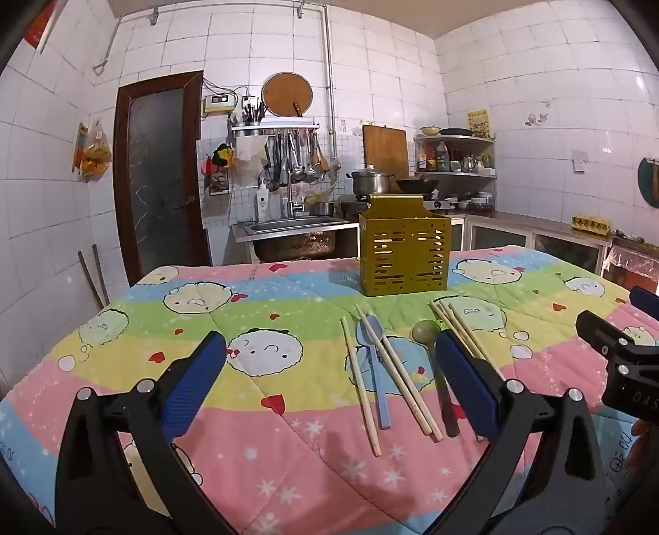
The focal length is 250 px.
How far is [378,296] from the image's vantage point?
0.425 metres

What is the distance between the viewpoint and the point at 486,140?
1.701 meters

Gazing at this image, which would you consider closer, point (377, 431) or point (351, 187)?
point (377, 431)

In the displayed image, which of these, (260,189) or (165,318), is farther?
(260,189)

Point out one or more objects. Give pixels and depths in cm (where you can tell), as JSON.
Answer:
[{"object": "brown glazed door", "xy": [159, 177], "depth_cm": 133.1}, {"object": "steel sink", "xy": [299, 225]}]

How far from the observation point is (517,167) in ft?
5.209

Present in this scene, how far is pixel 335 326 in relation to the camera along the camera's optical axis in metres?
0.332

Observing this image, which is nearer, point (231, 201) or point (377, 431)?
point (377, 431)

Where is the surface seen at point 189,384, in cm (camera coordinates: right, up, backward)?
(-4.9, -4.3, -7.2)

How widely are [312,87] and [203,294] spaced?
175.3 centimetres

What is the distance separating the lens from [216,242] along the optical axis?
1.580 m

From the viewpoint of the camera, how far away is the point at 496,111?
1596 mm

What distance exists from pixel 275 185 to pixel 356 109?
90.9cm

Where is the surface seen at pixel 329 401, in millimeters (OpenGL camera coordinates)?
(0, -124, -203)

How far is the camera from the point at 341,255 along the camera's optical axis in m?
1.477

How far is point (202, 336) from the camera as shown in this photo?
300 millimetres

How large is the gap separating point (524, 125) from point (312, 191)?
185.9 cm

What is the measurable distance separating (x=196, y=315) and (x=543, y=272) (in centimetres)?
68.8
